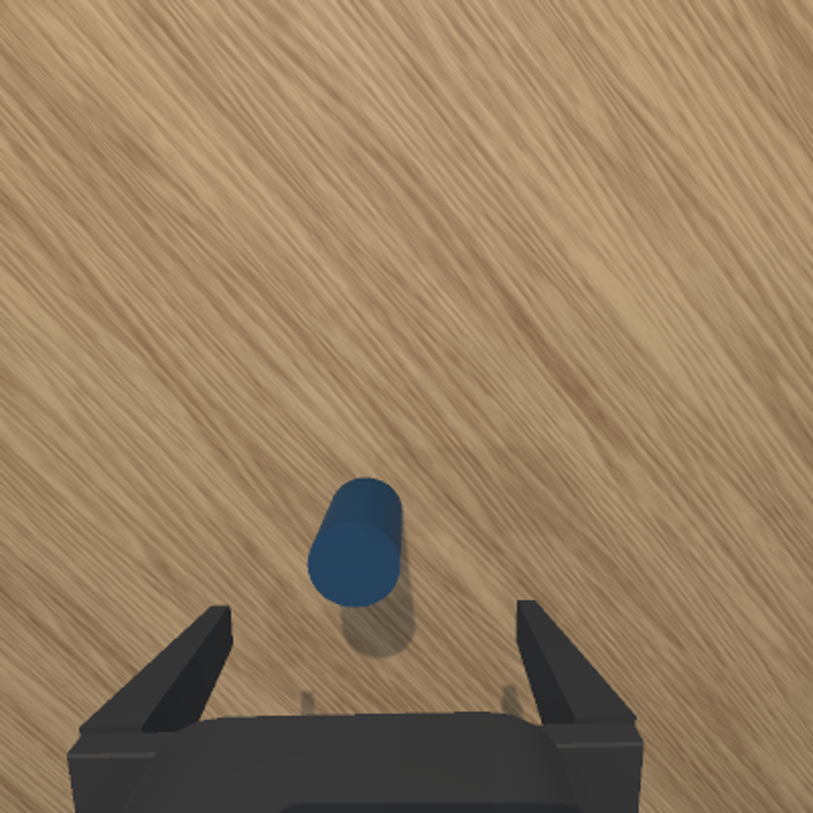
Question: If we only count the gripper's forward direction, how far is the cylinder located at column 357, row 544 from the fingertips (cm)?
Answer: 3.2

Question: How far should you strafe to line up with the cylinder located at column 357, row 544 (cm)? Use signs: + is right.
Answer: -0.8

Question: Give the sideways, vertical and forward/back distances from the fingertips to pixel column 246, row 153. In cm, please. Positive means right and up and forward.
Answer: (-5.8, 16.9, 8.2)

